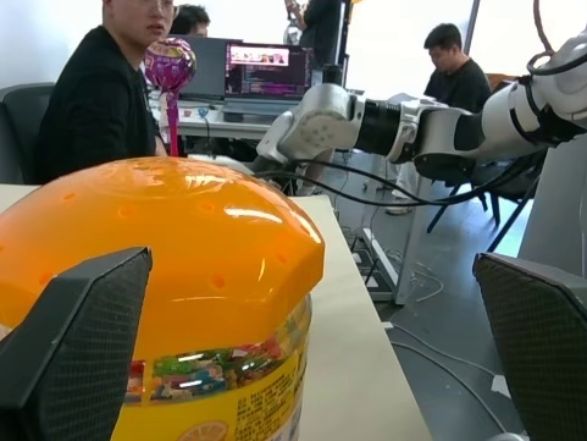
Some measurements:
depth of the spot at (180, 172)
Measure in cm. Roughly 19.1 centimetres.
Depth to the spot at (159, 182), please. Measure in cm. Roughly 17.9 centimetres.
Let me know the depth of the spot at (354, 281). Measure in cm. Roughly 53.1 centimetres.
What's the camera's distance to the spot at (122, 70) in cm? Roughly 108.6 centimetres.
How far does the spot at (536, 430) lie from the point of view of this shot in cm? Roughly 8.1 centimetres.
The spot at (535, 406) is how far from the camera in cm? Roughly 8.1 centimetres.
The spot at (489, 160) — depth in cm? Roughly 46.3 centimetres.
